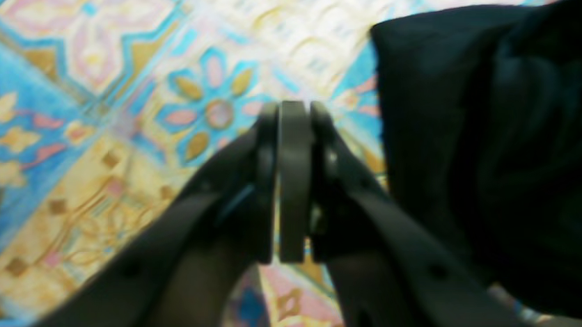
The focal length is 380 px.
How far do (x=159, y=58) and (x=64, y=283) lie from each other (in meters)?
0.124

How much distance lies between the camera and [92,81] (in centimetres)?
19.8

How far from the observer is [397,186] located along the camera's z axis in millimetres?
228

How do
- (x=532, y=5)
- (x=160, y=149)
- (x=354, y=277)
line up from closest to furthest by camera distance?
1. (x=354, y=277)
2. (x=160, y=149)
3. (x=532, y=5)

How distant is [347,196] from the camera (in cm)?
8.4

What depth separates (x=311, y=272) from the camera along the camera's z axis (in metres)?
0.215

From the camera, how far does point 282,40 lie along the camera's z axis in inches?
8.67

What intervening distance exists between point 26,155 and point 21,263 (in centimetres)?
5.3

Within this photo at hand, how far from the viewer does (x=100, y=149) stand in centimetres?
19.6

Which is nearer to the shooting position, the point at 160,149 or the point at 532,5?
the point at 160,149

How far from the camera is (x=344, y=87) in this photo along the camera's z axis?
0.227 meters

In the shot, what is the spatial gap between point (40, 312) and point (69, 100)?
0.105m

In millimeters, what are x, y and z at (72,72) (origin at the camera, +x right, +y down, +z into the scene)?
(-114, -48, 196)

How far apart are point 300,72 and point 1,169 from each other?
0.534ft

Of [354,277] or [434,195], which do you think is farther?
[434,195]

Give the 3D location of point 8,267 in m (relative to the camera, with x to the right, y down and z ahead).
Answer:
(-0.137, 0.050, 0.184)

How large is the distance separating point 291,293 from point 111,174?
11.5 centimetres

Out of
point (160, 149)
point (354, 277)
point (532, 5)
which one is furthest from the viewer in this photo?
point (532, 5)

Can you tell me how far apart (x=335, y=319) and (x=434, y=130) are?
12.4cm

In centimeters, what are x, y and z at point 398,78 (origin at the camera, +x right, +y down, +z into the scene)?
(6.6, -5.2, 22.8)

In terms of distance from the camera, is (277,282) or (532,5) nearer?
(277,282)

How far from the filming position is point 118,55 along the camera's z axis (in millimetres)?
201

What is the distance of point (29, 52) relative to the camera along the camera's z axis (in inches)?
7.58
